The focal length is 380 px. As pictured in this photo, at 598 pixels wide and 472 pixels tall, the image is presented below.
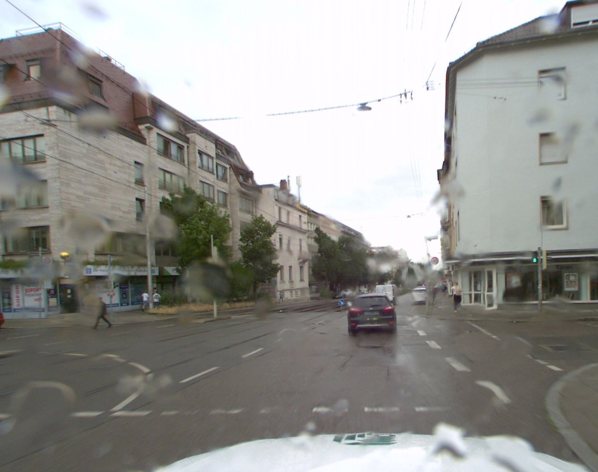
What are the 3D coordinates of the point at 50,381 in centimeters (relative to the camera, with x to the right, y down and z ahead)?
(-452, 271, 757)

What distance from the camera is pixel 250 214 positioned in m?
52.5

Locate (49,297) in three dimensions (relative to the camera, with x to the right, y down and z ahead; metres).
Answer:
(-17.56, 4.63, 30.33)

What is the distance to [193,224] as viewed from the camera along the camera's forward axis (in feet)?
112

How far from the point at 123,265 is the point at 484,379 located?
32.0m

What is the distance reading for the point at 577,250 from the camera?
16521 mm

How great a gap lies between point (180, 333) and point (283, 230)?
40146 millimetres

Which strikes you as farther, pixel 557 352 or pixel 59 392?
pixel 557 352

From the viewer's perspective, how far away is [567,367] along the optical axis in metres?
6.14

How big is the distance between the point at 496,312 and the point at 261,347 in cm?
1275

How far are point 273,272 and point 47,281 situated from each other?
75.1ft

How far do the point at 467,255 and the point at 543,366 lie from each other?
46.0 feet

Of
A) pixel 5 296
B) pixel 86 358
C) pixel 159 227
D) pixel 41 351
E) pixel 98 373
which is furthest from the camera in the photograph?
pixel 159 227

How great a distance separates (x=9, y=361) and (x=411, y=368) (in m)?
9.56

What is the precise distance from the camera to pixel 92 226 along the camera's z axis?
3207 cm

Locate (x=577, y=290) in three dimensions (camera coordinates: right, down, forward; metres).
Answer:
(13.62, 2.52, 16.50)

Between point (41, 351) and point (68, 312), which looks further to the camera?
point (68, 312)

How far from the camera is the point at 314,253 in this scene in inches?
3101

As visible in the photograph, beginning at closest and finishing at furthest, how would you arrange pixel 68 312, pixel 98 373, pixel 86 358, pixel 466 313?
pixel 98 373 < pixel 86 358 < pixel 466 313 < pixel 68 312

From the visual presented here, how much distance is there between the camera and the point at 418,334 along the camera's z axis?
12.4 metres

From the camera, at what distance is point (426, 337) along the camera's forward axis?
11.5 metres

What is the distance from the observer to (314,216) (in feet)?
262

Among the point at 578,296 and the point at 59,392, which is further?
the point at 578,296
